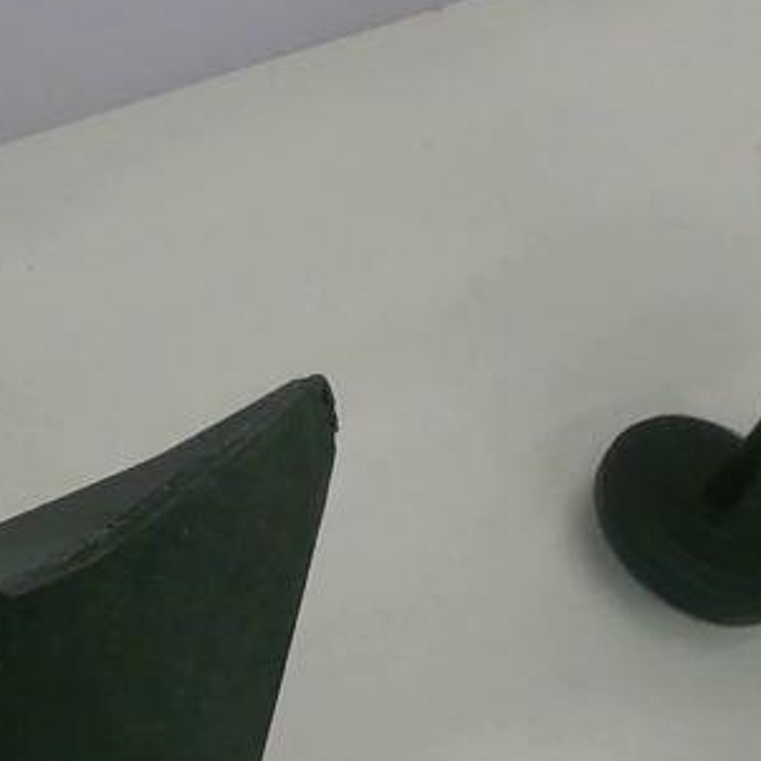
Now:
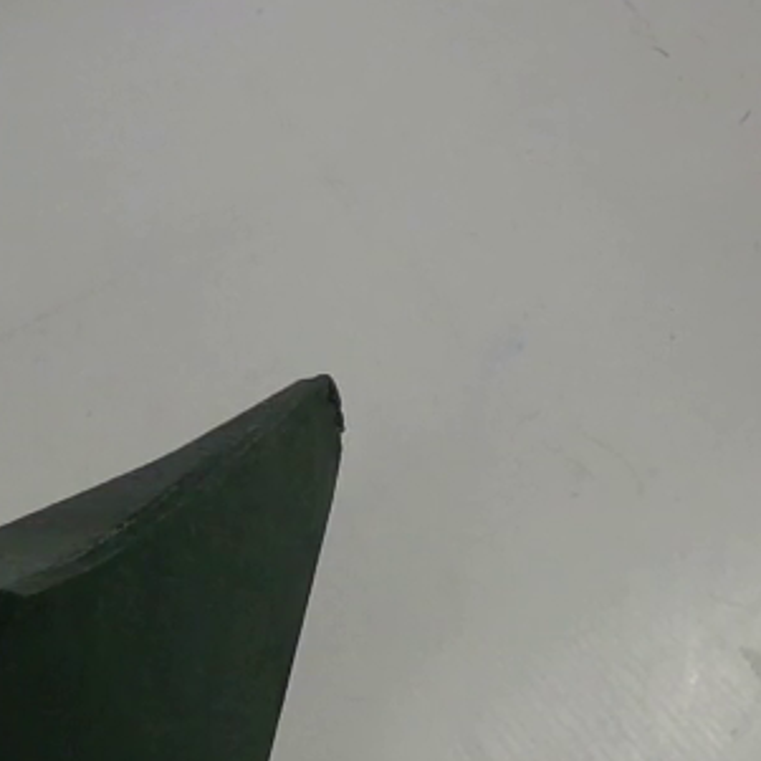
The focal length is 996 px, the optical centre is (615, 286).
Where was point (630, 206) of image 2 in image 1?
[756, 337]
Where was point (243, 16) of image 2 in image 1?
[413, 149]
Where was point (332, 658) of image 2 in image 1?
[455, 746]
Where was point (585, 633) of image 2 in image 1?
[696, 746]
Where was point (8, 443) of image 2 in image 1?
hidden
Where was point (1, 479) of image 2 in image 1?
hidden
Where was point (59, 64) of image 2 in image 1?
[253, 185]
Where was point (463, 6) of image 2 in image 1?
[608, 147]
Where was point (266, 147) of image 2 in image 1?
[425, 266]
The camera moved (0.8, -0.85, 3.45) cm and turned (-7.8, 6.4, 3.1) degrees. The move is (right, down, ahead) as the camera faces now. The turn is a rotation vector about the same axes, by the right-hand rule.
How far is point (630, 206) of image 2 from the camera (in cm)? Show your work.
Match in image 1: (756, 337)
Lens distortion: small
Without the rotation = (756, 337) rotated by (7.8, -6.4, -3.1) degrees = (643, 197)
Parallax in x = 643 - 630 = 13 px
Pixels from centre = 643 - 615 = 28 px
Depth = (focal length * move right - pixels from centre * move ahead) / parallax = (996 * 0.8 - 28 * 3.45) / 13 = (796.8 - 96.6) / 13 = 700.2 / 13 = 53.9 cm
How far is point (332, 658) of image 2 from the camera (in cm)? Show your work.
Match in image 1: (455, 746)
Lens distortion: small
Without the rotation = (455, 746) rotated by (7.8, -6.4, -3.1) degrees = (371, 609)
Parallax in y = 609 - 658 = -49 px
Pixels from centre = 609 - 286 = 323 px
Depth = (focal length * move down - pixels from centre * move ahead) / parallax = (996 * (-0.85) - 323 * 3.45) / (-49) = (-846.6 - 1114.35) / (-49) = -1960.95 / (-49) = 40.0 cm
